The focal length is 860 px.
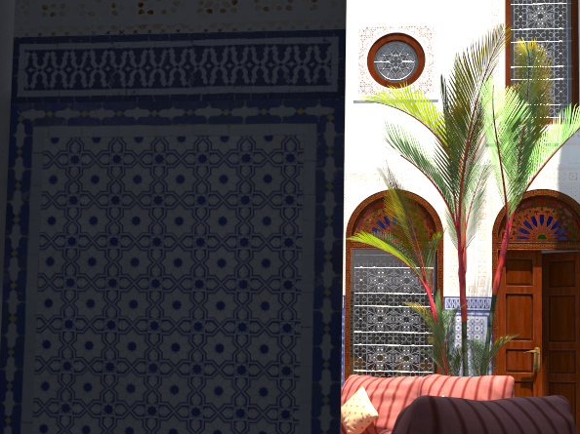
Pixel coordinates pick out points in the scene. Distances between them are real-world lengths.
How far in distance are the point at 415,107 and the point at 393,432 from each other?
362 cm

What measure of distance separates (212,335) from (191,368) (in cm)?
5

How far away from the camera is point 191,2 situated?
1.23m

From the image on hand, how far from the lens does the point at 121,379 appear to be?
1142 mm

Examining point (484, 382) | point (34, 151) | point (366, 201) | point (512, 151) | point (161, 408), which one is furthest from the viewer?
point (366, 201)

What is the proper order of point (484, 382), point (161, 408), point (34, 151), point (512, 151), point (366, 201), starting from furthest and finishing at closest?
1. point (366, 201)
2. point (512, 151)
3. point (484, 382)
4. point (34, 151)
5. point (161, 408)

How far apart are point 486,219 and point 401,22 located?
1.47m

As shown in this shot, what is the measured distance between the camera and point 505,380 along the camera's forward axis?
4.20 m

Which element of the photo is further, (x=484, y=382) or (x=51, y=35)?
(x=484, y=382)

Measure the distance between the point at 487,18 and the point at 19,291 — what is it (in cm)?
532

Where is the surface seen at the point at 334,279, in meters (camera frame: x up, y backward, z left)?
(-0.08, -1.15, -0.06)

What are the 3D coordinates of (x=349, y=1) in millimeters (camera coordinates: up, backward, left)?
(1476, -6096, -400)

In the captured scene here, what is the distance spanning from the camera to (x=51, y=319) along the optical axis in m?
1.16

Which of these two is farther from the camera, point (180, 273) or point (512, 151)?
point (512, 151)

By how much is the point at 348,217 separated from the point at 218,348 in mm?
4723

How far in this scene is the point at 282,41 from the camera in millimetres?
1206

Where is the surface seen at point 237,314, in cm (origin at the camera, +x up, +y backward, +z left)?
(-13, -115, 7)

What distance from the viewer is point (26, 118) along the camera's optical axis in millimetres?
1213

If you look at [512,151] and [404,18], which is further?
[404,18]

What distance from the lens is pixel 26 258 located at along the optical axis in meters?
1.18

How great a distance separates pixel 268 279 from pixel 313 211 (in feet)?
0.36

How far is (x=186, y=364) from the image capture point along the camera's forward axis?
3.74ft

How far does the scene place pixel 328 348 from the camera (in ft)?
3.71
